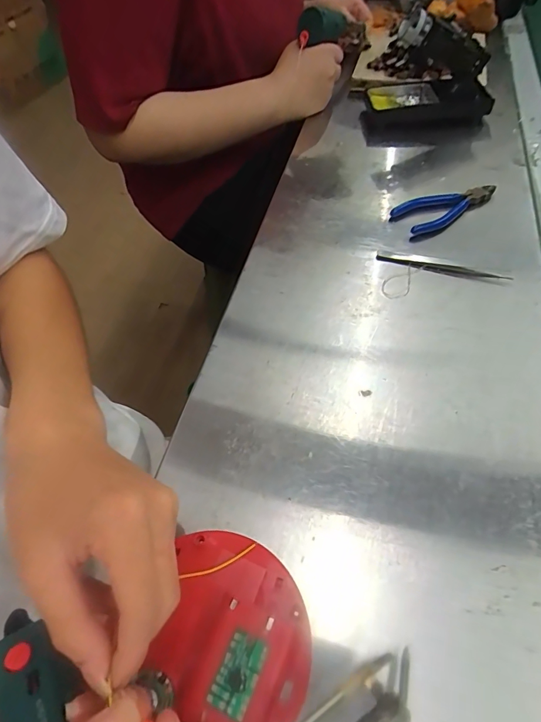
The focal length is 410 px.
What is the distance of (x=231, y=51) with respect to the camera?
568mm

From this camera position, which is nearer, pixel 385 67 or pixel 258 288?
pixel 258 288

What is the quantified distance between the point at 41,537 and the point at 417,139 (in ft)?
2.06

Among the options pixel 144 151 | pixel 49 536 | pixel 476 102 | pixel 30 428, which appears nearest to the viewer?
pixel 49 536

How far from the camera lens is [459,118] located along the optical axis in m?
0.55

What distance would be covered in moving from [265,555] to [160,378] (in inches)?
47.12

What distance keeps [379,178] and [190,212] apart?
0.31 m

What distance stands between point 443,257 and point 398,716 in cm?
38.3

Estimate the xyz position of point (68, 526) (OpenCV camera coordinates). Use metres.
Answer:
(-0.095, 0.078, 0.192)

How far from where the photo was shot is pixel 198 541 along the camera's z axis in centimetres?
27.5

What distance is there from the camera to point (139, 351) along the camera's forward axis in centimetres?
141.8

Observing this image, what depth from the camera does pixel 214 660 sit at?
0.23 metres

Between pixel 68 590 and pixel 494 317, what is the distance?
1.237ft

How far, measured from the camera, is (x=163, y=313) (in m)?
1.39

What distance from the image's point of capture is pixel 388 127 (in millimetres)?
576

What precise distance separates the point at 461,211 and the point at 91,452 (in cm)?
44.5

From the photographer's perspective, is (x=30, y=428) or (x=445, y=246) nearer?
(x=30, y=428)

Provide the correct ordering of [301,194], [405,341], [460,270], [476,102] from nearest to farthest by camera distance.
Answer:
[405,341] → [460,270] → [301,194] → [476,102]

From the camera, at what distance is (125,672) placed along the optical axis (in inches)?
7.33

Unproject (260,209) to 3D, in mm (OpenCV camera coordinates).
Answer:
(-16, -236, 634)

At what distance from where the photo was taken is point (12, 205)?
298 mm

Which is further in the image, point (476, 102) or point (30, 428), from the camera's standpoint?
point (476, 102)

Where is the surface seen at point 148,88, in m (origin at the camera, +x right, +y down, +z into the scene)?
(-0.164, -0.367, 0.550)
